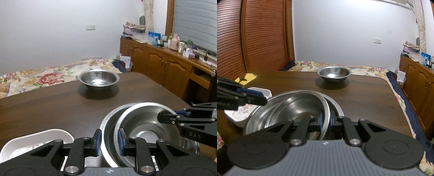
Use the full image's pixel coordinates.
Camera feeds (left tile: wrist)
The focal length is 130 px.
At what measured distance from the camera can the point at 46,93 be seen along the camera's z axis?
0.382 meters

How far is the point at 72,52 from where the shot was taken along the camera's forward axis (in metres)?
2.061

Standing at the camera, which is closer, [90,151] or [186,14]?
[90,151]

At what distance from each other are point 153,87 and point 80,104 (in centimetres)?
26.7

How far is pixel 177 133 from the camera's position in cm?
18.9

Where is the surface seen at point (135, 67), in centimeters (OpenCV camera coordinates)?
(43.2, -34.2, 205.2)

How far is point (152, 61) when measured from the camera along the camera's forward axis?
1.650 m

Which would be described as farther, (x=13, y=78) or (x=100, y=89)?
(x=13, y=78)

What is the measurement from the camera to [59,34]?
6.000 ft

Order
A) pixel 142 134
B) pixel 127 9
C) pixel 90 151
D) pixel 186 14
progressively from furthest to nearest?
pixel 127 9 > pixel 186 14 > pixel 142 134 > pixel 90 151

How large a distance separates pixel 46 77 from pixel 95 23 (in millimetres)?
1366

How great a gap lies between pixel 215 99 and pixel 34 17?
2325 millimetres

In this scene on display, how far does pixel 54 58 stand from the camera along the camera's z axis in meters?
1.958

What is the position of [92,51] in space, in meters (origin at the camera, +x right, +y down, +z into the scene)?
(-0.287, -0.658, 2.196)

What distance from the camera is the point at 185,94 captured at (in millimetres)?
1250

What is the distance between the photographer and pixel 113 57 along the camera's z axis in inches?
95.37

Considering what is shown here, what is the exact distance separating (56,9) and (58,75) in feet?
4.098
